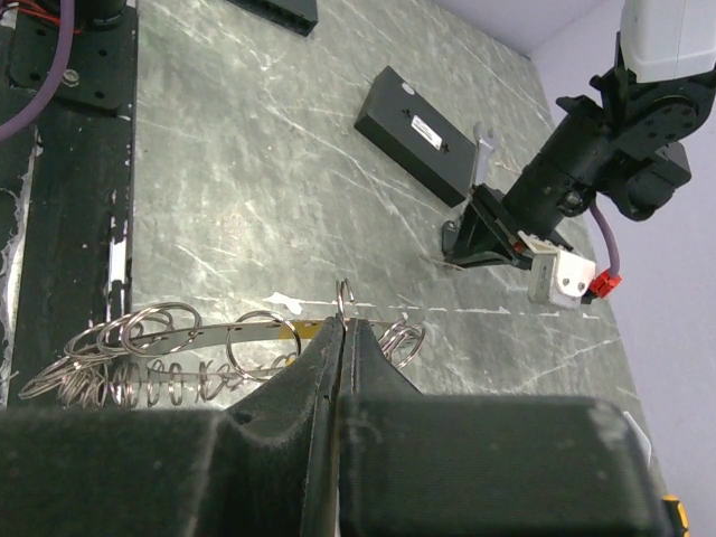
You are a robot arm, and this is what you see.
**For this image, determine the depth of the surface at (347,50). Answer in centimetres. Just the number.**
58.2

**Distance of the surface at (258,181) from the lens? Answer in centimetres. Just the number.**
43.8

**Find the depth of the surface at (361,53). Answer in centimetres. Just the number.**
59.6

